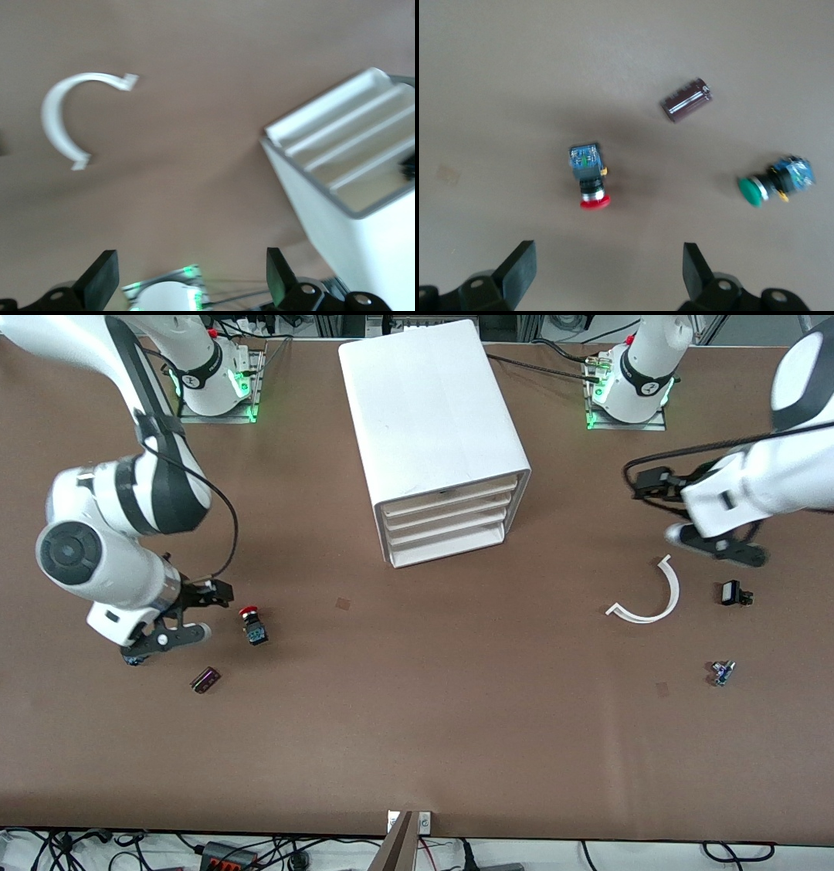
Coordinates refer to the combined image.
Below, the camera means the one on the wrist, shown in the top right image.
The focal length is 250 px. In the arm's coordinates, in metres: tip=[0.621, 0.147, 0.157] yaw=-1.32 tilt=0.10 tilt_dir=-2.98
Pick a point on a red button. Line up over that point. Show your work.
Red button: pixel (589, 178)
Where the gripper would land: (619, 174)
Error right in the picture ≈ -0.035 m
Error up in the picture ≈ 0.004 m
Picture right, in the arm's axes = (cos(yaw), sin(yaw)) = (cos(-1.32), sin(-1.32)) = (0.248, -0.969)
Picture up, in the arm's axes = (-sin(yaw), cos(yaw)) = (0.969, 0.248)
Move = error right × picture right + error up × picture up = -0.035 × (0.248, -0.969) + 0.004 × (0.969, 0.248) = (-0.005, 0.035) m
Goal = tip + move = (0.621, 0.147) + (-0.005, 0.035) = (0.616, 0.182) m
Distance to move = √((-0.005)² + 0.035²) = 0.035 m
Already lined up (within 0.02 m)? 0.035 ≥ 0.02, so no
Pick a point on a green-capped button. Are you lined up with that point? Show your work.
Green-capped button: pixel (772, 183)
Where the gripper would land: (619, 174)
Error right in the picture ≈ 0.187 m
Error up in the picture ≈ -0.007 m
Picture right, in the arm's axes = (cos(yaw), sin(yaw)) = (cos(-1.32), sin(-1.32)) = (0.248, -0.969)
Picture up, in the arm's axes = (-sin(yaw), cos(yaw)) = (0.969, 0.248)
Move = error right × picture right + error up × picture up = 0.187 × (0.248, -0.969) + (-0.007) × (0.969, 0.248) = (0.040, -0.183) m
Goal = tip + move = (0.621, 0.147) + (0.040, -0.183) = (0.661, -0.036) m
Distance to move = √(0.040² + (-0.183)²) = 0.187 m
Lined up (within 0.02 m)? 0.187 ≥ 0.02, so no
